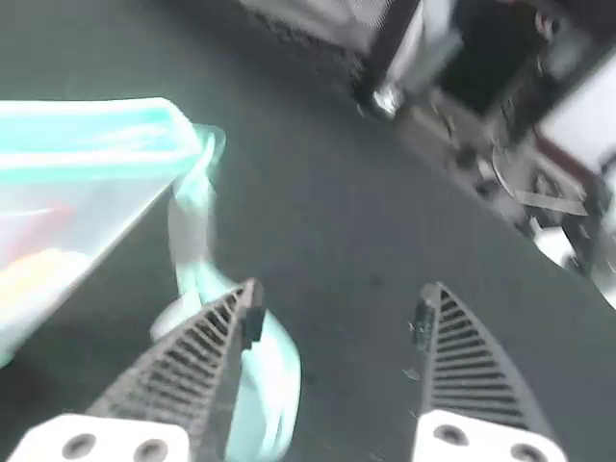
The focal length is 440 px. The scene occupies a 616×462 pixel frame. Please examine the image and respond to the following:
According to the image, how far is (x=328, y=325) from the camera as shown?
1.061 ft

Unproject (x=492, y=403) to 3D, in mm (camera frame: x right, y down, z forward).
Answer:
(38, 36, 89)

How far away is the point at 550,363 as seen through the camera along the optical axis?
35.0 centimetres

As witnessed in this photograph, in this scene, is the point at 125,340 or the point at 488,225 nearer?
the point at 125,340

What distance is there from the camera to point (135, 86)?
37.3 cm

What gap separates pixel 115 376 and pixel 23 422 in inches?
2.10

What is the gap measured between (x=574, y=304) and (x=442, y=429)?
36.5 cm

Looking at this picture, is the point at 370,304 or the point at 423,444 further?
the point at 370,304

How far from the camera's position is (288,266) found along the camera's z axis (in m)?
0.335

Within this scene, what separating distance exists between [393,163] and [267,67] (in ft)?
0.491

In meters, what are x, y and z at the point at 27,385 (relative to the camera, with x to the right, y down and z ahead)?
(-0.164, 0.095, 0.260)

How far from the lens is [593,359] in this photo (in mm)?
360

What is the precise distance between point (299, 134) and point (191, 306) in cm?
18.0

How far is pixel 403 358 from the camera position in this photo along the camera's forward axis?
326 millimetres

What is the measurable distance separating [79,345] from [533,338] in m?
0.338

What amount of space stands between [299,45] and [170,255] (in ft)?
0.829

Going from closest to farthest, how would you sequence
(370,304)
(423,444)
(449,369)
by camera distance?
(423,444), (449,369), (370,304)

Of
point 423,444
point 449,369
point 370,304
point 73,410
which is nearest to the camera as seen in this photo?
point 423,444

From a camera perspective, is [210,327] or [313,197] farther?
[313,197]

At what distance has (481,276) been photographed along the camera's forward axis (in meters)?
0.370

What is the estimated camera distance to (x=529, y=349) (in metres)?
0.351

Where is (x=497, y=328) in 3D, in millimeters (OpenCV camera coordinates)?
(156, 83, 353)

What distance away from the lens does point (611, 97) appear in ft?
4.097
